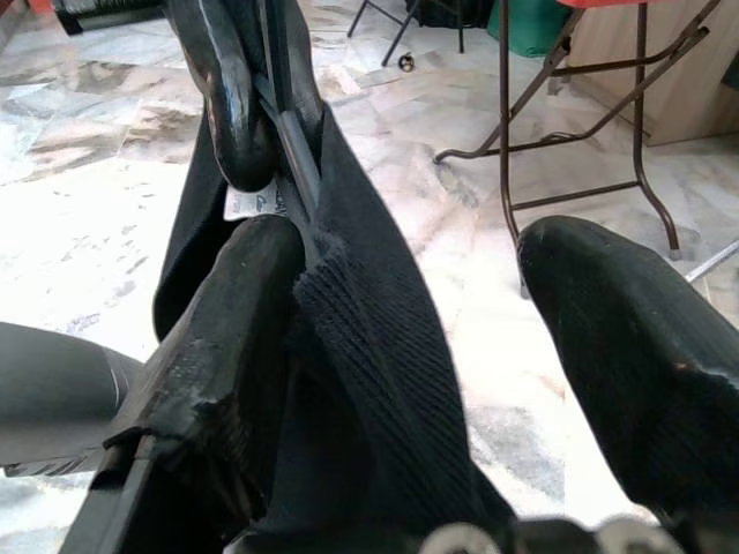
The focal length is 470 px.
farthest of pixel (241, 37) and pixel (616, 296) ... pixel (241, 37)
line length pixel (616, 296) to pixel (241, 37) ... 4 in
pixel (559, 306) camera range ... 3 in
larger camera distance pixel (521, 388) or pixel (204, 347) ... pixel (521, 388)
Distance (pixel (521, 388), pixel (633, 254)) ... 39 in
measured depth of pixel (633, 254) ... 3 in
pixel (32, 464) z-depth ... 14 in
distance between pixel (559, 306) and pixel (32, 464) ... 16 in
